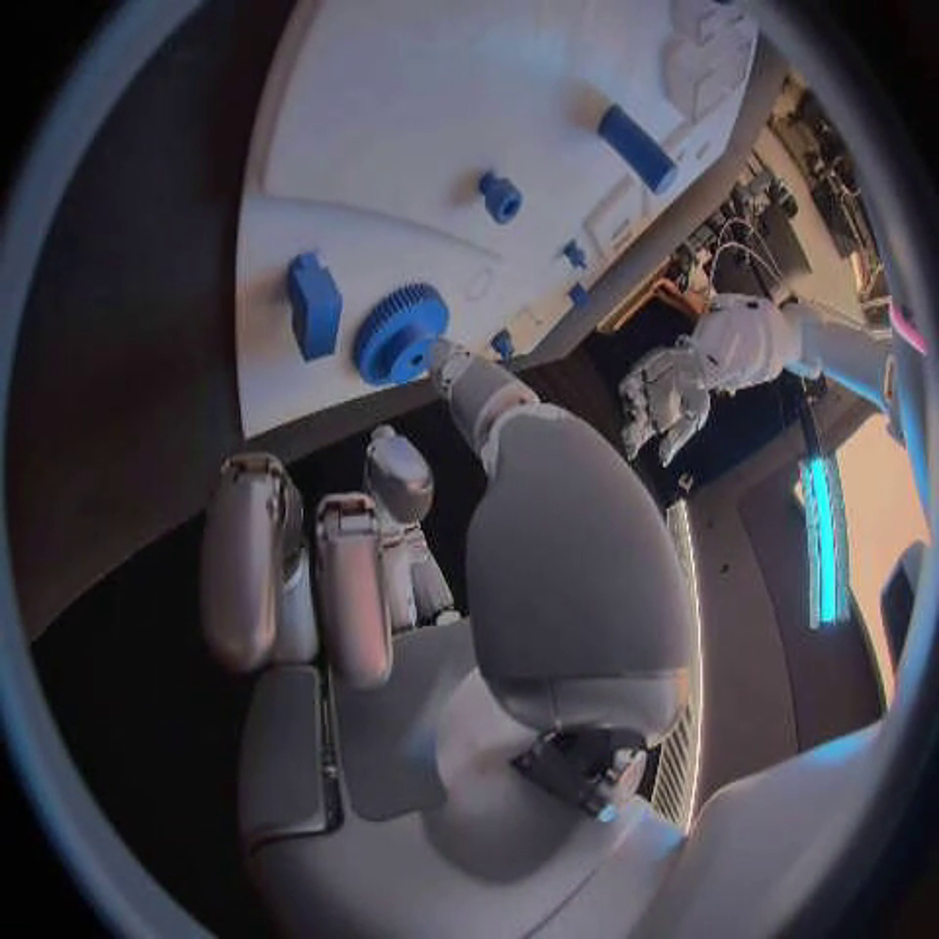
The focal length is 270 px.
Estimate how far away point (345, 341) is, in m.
0.123
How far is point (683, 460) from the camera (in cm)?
249.6
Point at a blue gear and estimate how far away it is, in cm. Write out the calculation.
Location: (398, 329)
Opposite edges: (361, 377), (440, 298)
Apparent size = √((440 − 361)² + (377 − 298)²) = 112 px
Real size ≈ 5.5 cm
Depth = focal length × real size / apparent size = 270 × 5.5 / 112 = 13.3 cm
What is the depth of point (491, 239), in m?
0.132
